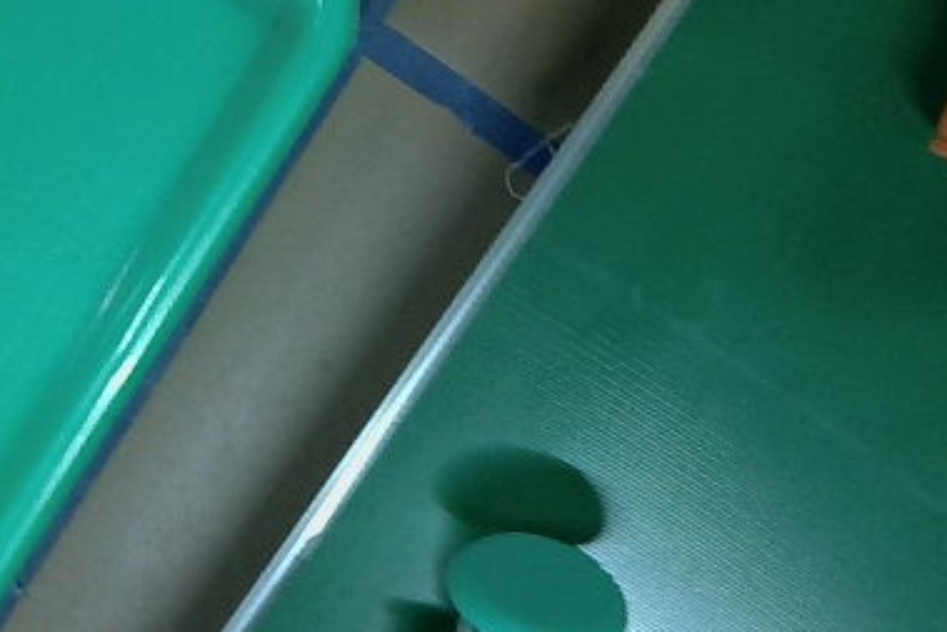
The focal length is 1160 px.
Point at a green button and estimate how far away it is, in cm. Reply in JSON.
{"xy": [525, 590], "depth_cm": 25.2}
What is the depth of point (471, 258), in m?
0.31
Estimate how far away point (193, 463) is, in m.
0.32
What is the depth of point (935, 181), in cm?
24.2
